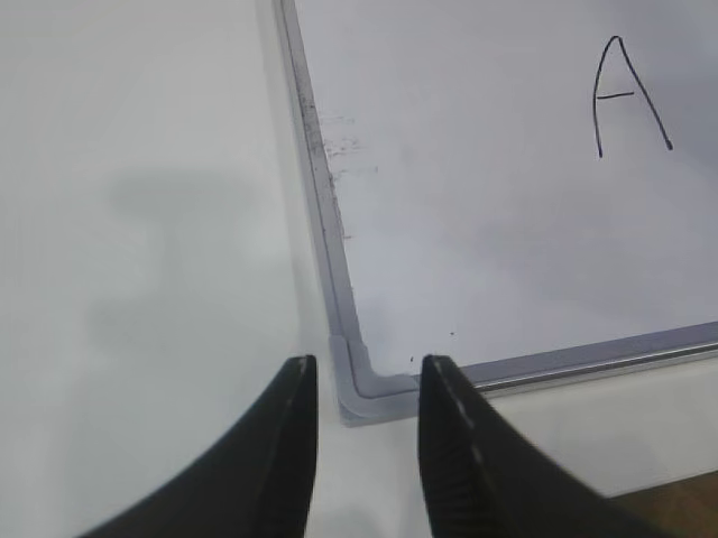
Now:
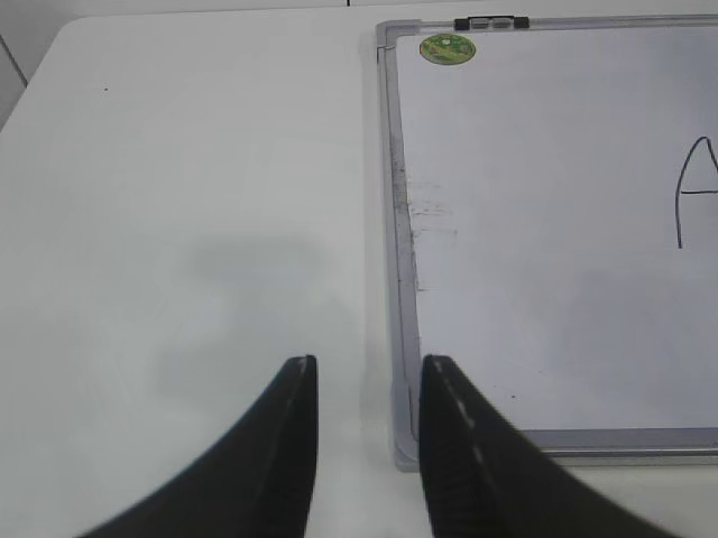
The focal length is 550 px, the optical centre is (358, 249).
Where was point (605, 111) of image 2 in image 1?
[516, 17]
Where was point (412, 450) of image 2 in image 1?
[358, 408]
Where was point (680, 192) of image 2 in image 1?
[596, 98]
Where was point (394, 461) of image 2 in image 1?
[340, 418]
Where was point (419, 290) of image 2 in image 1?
[345, 238]
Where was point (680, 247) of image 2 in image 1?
[601, 156]
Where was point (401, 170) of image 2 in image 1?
[310, 107]
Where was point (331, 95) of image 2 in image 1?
[222, 27]
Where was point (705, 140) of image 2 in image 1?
[617, 39]
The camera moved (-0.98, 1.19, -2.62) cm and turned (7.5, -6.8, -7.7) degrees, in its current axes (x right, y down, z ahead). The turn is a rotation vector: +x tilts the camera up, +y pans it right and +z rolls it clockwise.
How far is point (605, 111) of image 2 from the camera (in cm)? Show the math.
Same point in image 1: (516, 17)
Lens distortion: small
Corrected for the turn = (516, 17) rotated by (-7.5, 6.8, 7.7) degrees = (606, 117)
Parallax in y = 117 - 111 = 6 px, too small to triangulate
Depth ≈ 49.0 cm
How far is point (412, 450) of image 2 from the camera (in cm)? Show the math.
Same point in image 1: (358, 408)
Lens distortion: small
Corrected for the turn = (358, 408) rotated by (-7.5, 6.8, 7.7) degrees = (398, 493)
Parallax in y = 493 - 450 = 43 px
Pixels from centre = 493 - 249 = 244 px
Depth = (focal length × move down - pixels from centre × move ahead) / parallax = (550 × 1.19 - 244 × (-2.62)) / 43 = (654.5 - (-639.28)) / 43 = 1293.78 / 43 = 30.1 cm
